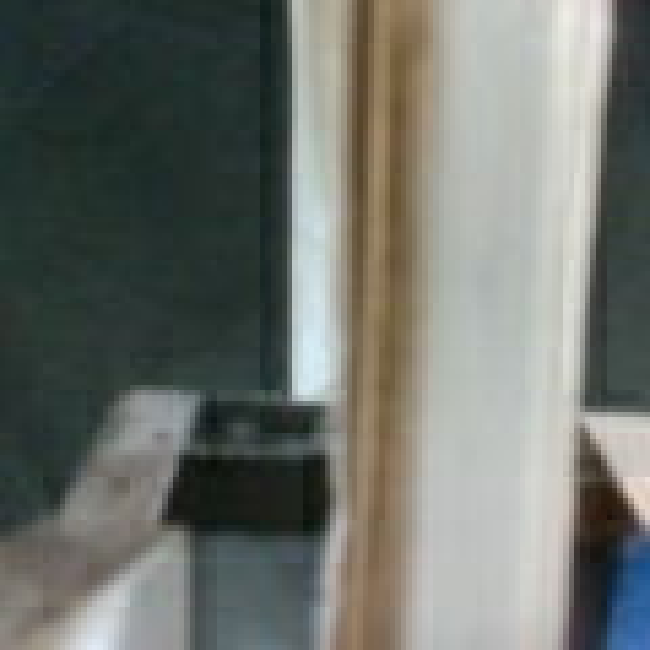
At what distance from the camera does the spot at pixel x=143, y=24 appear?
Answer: 17.9 inches.
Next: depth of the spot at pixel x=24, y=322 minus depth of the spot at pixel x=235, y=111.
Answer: 2.8 inches.
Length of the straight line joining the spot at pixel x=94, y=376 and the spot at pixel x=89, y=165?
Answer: 5.1 inches.
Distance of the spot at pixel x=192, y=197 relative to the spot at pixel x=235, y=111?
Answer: 2.2 inches.
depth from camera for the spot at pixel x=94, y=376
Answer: 20.5 inches.
